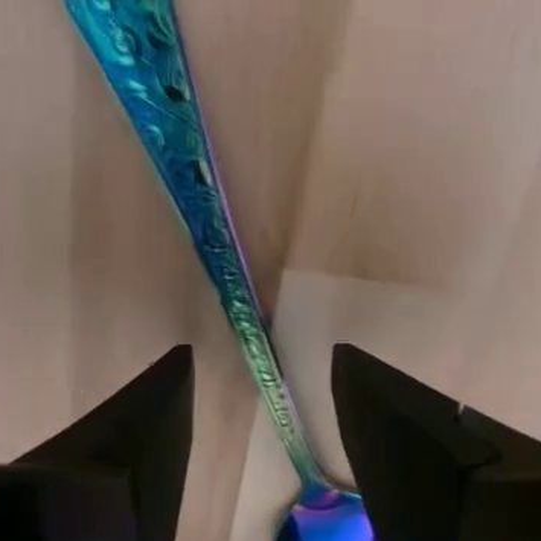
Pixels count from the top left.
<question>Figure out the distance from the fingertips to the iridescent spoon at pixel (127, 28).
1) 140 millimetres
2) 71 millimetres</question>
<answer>2) 71 millimetres</answer>
